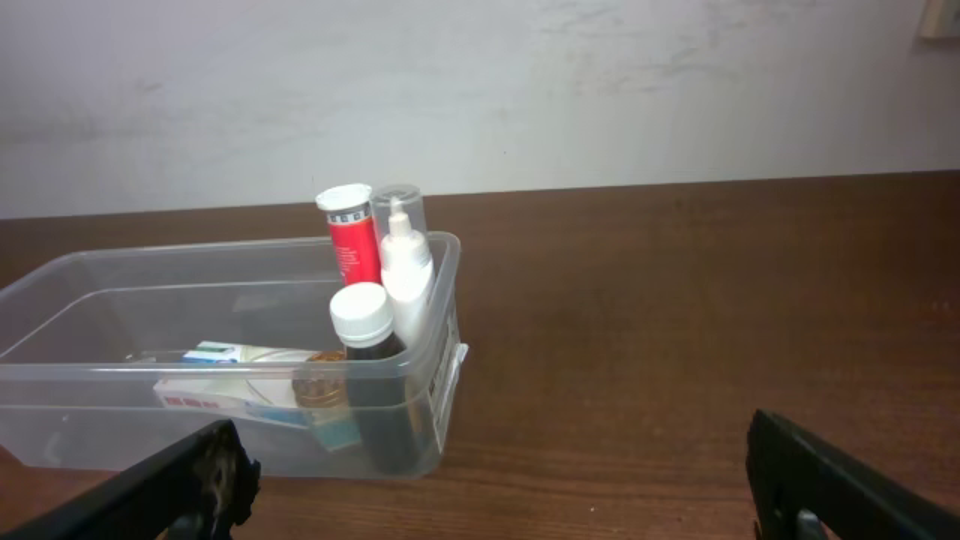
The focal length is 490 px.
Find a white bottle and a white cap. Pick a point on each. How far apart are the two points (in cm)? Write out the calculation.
White bottle: at (405, 257), depth ≈ 29.1 cm
White cap: at (362, 314), depth ≈ 26.8 cm
Offset across the image ≈ 3.8 cm
Depth offset = 29.1 - 26.8 = 2.3 cm
Distance = sqrt(offset across the image^2 + depth offset^2) = sqrt(3.8^2 + 2.3^2) = 4.4 cm
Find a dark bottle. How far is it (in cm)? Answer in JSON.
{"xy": [384, 414], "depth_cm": 26.2}
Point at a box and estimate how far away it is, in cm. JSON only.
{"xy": [111, 309], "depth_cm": 40.4}
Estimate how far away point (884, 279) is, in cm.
38.6
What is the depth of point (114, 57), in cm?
62.3
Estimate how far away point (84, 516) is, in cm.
5.9
